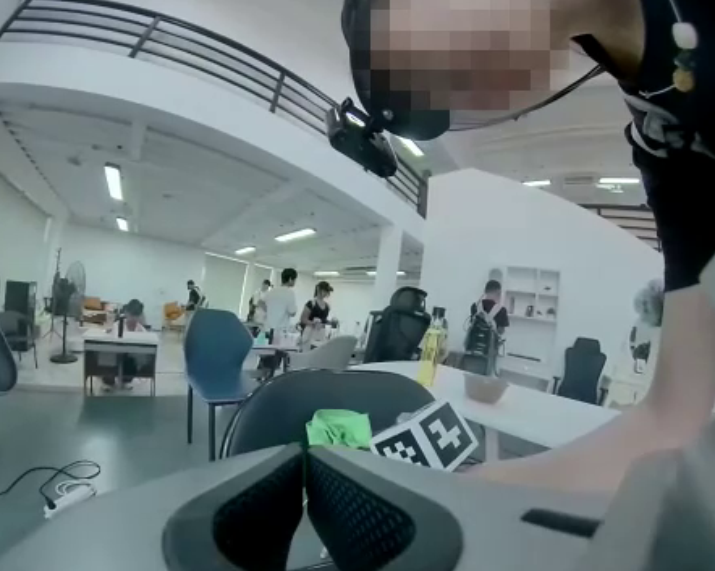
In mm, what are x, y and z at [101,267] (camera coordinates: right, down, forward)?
(-5289, -632, 3414)

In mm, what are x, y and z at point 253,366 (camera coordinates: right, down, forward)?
(-1176, 920, 2494)

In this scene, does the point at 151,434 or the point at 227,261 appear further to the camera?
the point at 227,261

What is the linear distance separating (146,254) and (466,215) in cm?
625.5

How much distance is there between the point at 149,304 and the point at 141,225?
181.4cm

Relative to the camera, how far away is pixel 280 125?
7.061 feet

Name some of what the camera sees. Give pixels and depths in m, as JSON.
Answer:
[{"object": "chair", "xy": [327, 405], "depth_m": 0.353}]

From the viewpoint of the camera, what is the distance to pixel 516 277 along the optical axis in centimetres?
306.4

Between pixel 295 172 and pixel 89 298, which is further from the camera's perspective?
pixel 89 298

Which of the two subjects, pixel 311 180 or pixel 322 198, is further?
pixel 322 198

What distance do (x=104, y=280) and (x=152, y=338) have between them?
4.235 meters

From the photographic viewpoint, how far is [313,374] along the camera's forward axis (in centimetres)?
36.7

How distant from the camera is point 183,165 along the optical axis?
249.0cm

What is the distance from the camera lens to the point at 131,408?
111.6cm

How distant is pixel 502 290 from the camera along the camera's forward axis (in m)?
3.112

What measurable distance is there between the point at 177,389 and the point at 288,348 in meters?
1.223

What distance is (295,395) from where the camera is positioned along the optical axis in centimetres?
33.3

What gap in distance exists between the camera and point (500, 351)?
2972 millimetres
